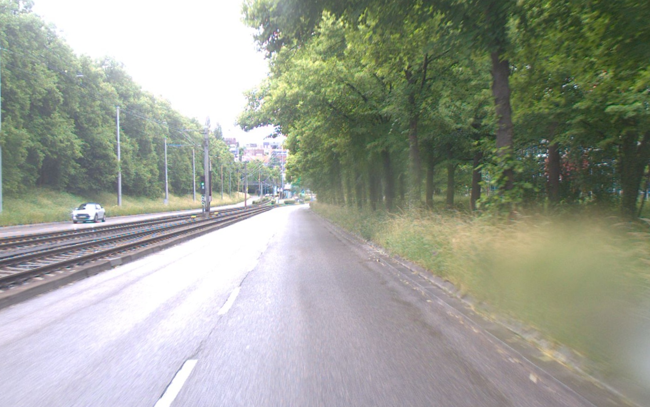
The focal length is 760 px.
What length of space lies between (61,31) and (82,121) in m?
9.10

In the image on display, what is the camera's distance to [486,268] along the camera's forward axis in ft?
31.5

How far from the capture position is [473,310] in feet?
33.3

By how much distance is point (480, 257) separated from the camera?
383 inches

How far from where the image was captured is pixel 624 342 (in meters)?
5.99

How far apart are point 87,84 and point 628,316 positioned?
78083 millimetres

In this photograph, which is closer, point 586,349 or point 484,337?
point 586,349

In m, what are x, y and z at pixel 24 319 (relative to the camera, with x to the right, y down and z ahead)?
(-3.81, 1.40, 9.53)

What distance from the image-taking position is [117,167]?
7894 cm

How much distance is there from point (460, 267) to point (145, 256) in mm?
10474

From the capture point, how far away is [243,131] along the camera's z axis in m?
30.9

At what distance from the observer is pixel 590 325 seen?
269 inches

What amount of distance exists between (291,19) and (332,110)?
15.5 m

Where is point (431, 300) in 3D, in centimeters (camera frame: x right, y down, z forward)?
(164, 141, 1170)

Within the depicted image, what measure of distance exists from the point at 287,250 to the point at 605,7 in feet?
39.5

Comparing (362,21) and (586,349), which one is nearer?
(586,349)

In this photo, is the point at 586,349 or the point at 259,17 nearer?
the point at 586,349

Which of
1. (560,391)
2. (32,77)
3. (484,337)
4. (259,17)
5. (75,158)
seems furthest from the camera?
(75,158)

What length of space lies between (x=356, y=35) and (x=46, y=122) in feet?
174

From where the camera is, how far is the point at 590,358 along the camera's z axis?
6493 mm

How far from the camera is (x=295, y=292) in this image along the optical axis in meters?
12.3

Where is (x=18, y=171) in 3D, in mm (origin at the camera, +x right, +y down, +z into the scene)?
(-21353, -2148, 52410)

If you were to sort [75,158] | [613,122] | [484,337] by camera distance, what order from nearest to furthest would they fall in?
[484,337]
[613,122]
[75,158]
